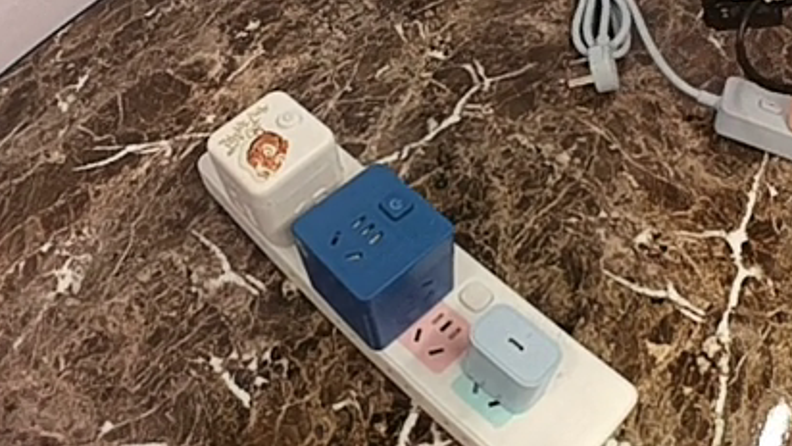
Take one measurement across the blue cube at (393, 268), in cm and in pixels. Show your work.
Actual size: about 7.7 cm
Endpoints: (331, 195), (428, 309)
Apparent size = sqrt((428 - 331)^2 + (309 - 195)^2) = 150 px
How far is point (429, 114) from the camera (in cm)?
47.9
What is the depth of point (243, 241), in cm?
40.3
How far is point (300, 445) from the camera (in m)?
0.329
